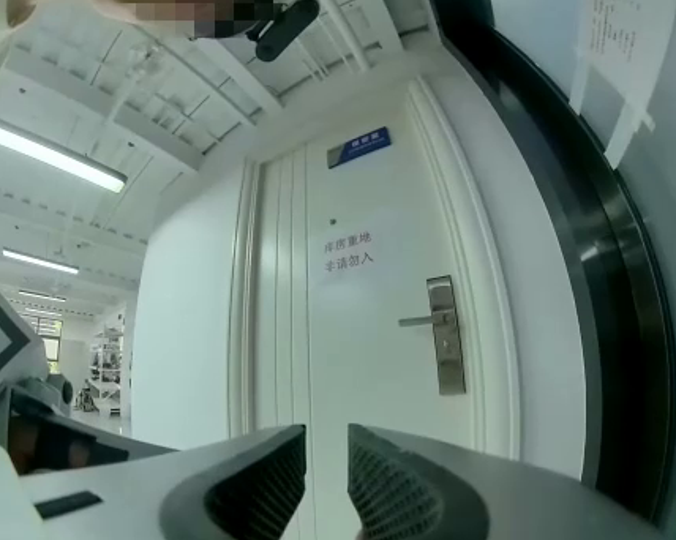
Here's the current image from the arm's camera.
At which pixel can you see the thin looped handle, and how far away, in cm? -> Not in frame
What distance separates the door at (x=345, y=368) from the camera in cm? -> 71.8
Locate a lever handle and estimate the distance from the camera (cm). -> (x=417, y=322), 62.5 centimetres
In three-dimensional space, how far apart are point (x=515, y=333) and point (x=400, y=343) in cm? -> 31.6
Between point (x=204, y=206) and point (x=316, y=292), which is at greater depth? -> point (x=204, y=206)
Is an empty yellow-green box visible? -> No
